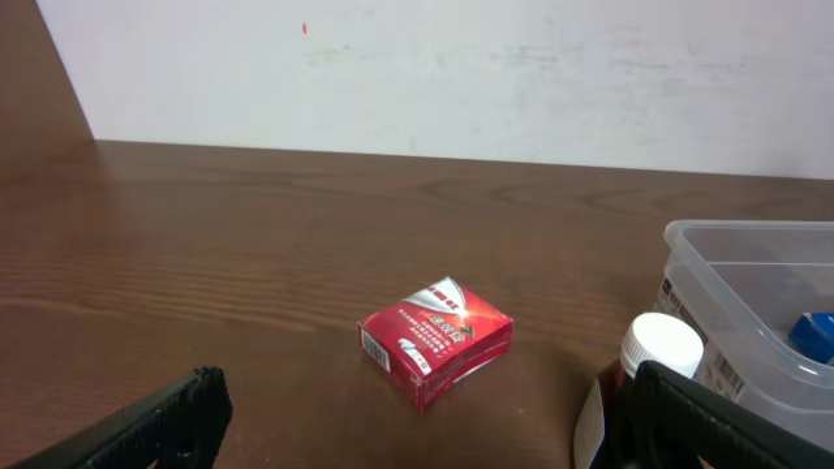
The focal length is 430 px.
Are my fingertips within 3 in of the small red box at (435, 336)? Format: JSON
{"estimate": false}
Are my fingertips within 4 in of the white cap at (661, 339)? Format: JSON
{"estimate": false}
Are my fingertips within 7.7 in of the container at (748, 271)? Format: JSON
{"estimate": false}
